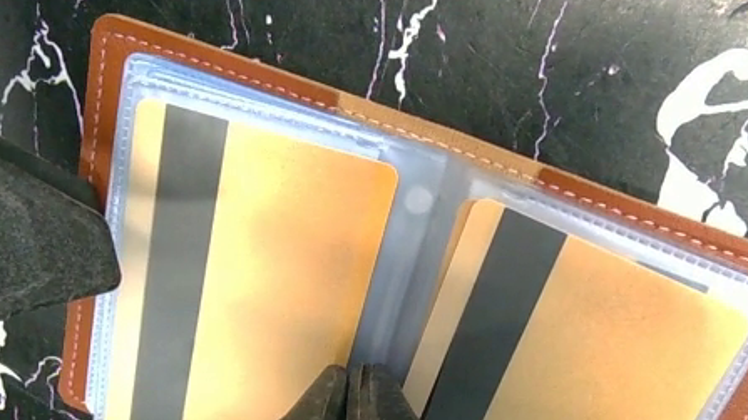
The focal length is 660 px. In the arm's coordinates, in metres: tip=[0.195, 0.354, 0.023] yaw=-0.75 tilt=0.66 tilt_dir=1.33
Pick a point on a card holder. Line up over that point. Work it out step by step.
Card holder: at (561, 322)
Where the gripper would land: (350, 376)
Gap right in the picture ≈ 0.045 m
Gap up in the picture ≈ 0.020 m
Picture right, in the arm's axes = (cos(yaw), sin(yaw)) = (cos(-0.75), sin(-0.75)) = (0.732, -0.682)
Picture up, in the arm's axes = (-sin(yaw), cos(yaw)) = (0.682, 0.732)
Move = gap right × picture right + gap up × picture up = 0.045 × (0.732, -0.682) + 0.020 × (0.682, 0.732) = (0.047, -0.016) m
New position = tip + move = (0.195, 0.354) + (0.047, -0.016) = (0.242, 0.338) m
Distance to move = √(0.047² + (-0.016)²) = 0.050 m
Lined up before the move (within 0.02 m)? 0.050 ≥ 0.02, so no
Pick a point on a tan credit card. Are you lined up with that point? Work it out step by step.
Tan credit card: at (253, 228)
Where the gripper would land: (350, 376)
Gap right in the picture ≈ -0.019 m
Gap up in the picture ≈ 0.034 m
Picture right, in the arm's axes = (cos(yaw), sin(yaw)) = (cos(-0.75), sin(-0.75)) = (0.732, -0.682)
Picture up, in the arm's axes = (-sin(yaw), cos(yaw)) = (0.682, 0.732)
Move = gap right × picture right + gap up × picture up = -0.019 × (0.732, -0.682) + 0.034 × (0.682, 0.732) = (0.009, 0.038) m
New position = tip + move = (0.195, 0.354) + (0.009, 0.038) = (0.204, 0.392) m
Distance to move = √(0.009² + 0.038²) = 0.039 m
Lined up (within 0.02 m)? 0.039 ≥ 0.02, so no
